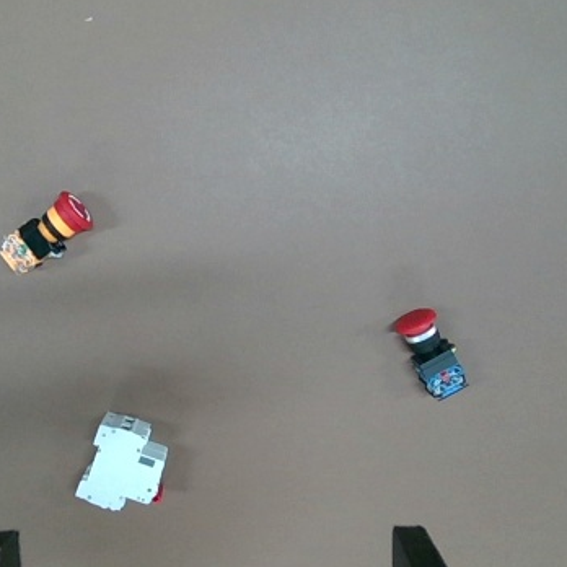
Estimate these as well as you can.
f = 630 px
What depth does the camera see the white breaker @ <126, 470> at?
22.1 in.
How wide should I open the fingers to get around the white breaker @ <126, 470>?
2.3 in.
